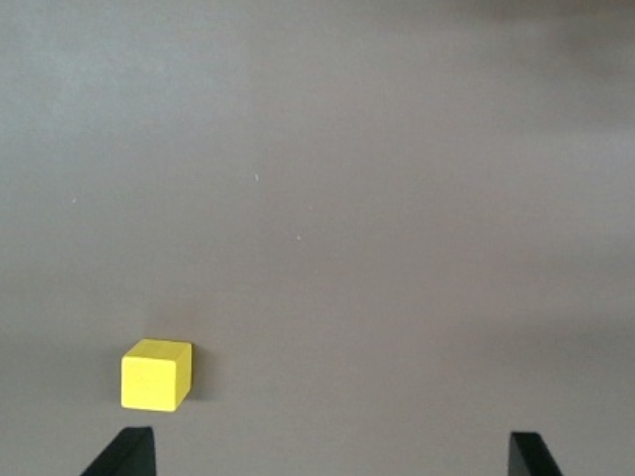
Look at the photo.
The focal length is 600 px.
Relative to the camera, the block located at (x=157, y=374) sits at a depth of 55.2 centimeters.
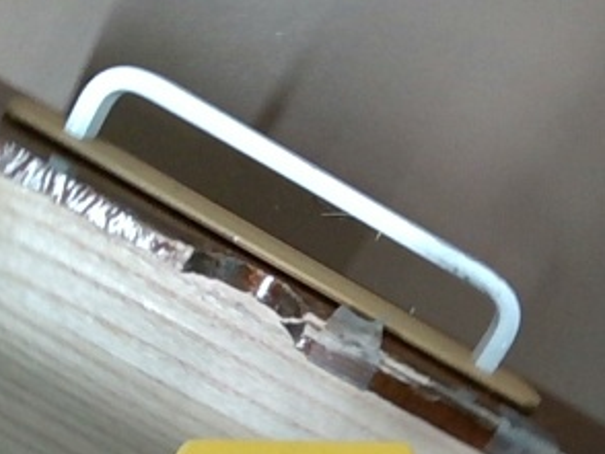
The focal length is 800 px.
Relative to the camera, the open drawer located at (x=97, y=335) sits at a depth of 31.7 centimeters.
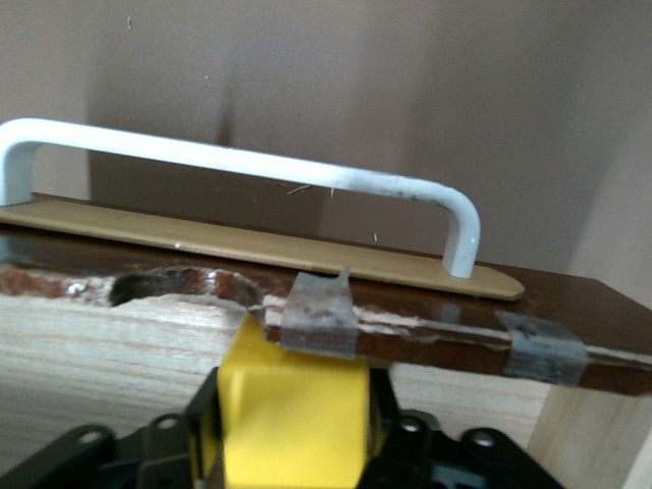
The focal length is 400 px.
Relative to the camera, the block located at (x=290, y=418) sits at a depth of 12.7 centimeters.
